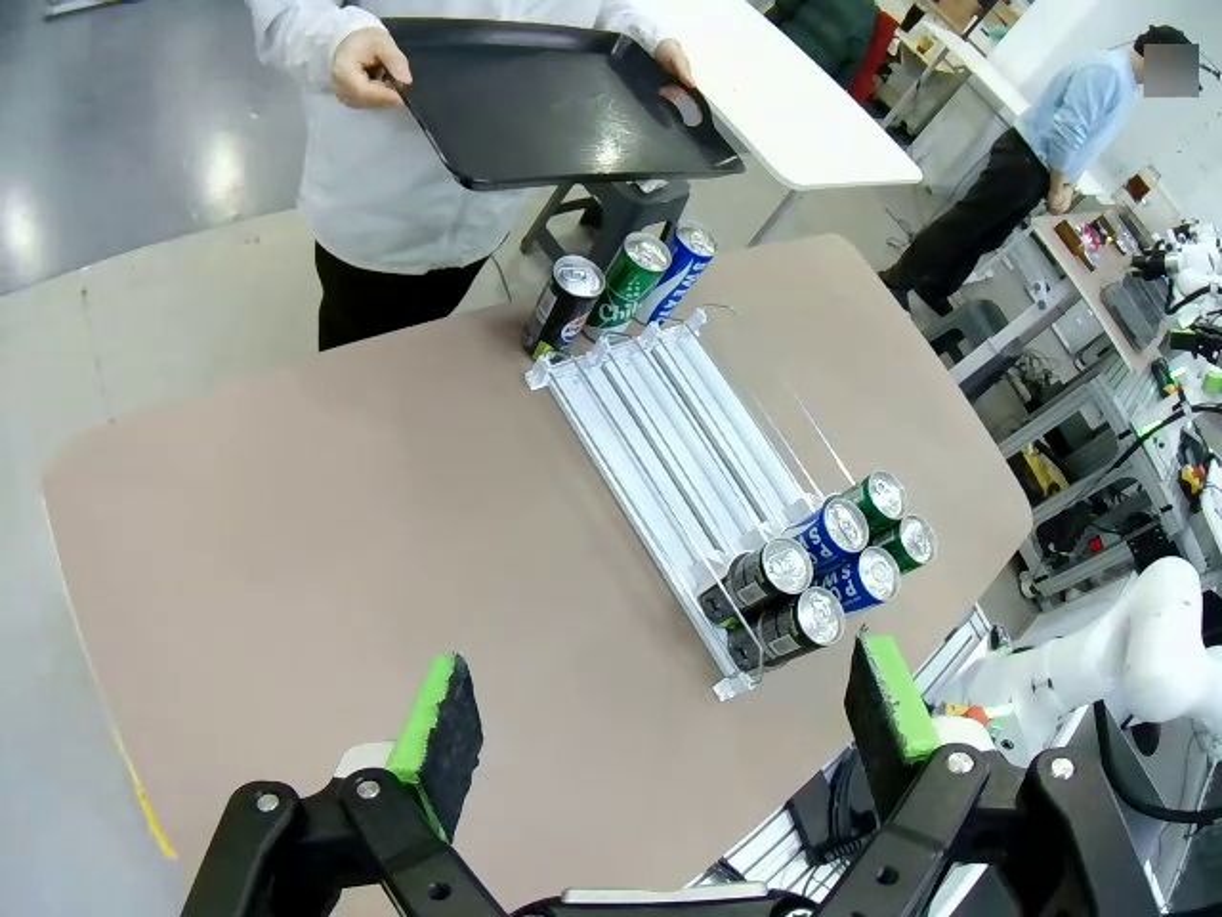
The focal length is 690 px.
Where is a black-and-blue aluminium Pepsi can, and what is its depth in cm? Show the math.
Location: (833, 533)
Opposite edges: (815, 512), (849, 559)
Apparent span = sqrt((849 - 815)**2 + (559 - 512)**2) = 58 px
Actual span ~ 5.2 cm
Distance = focal length * actual span / apparent span = 690 * 5.2 / 58 = 61.9 cm
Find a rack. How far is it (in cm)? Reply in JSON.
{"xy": [707, 478], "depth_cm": 73.4}
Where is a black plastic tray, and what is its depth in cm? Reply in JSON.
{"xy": [524, 106], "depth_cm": 65.0}
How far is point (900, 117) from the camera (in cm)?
337.8
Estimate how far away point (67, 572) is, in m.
0.439
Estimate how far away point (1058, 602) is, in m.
2.272
